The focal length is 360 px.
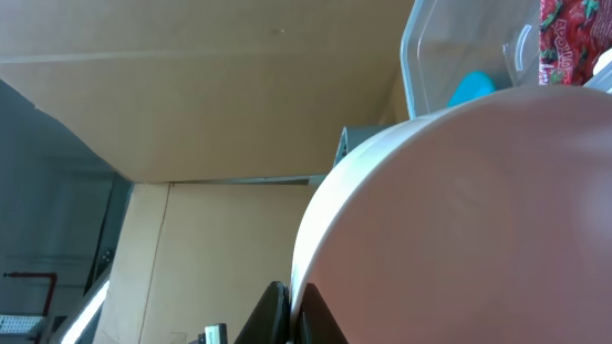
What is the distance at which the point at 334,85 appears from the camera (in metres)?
0.729

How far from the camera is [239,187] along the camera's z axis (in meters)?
1.195

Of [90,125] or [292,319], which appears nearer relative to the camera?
[292,319]

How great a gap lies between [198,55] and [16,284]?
274.8 cm

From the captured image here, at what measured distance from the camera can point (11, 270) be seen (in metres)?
2.379

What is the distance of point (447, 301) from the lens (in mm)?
146

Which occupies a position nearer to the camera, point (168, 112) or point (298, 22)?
point (298, 22)

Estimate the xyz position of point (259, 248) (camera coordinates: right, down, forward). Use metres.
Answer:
(-0.149, 0.243, 1.142)

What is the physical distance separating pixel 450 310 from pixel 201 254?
1048 millimetres

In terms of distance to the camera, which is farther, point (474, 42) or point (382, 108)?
point (382, 108)

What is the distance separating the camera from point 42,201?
256.8 cm

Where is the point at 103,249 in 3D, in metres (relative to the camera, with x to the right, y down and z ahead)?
(-1.504, 0.575, 2.593)

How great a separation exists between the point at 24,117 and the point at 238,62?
2.489 meters

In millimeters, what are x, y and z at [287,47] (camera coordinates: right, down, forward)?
(-34, -219, 625)

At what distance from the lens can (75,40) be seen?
57.1 cm

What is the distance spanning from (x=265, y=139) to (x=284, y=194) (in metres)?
0.350

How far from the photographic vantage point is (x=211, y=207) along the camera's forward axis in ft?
3.796

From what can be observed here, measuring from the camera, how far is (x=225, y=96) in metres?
0.740

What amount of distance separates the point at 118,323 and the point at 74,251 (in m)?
1.956

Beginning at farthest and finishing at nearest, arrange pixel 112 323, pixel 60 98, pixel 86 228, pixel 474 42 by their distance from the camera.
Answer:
pixel 86 228
pixel 112 323
pixel 60 98
pixel 474 42

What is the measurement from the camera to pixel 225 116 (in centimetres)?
80.4

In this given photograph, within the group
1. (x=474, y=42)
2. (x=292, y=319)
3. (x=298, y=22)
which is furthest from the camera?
(x=298, y=22)

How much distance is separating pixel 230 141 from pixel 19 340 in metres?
2.384
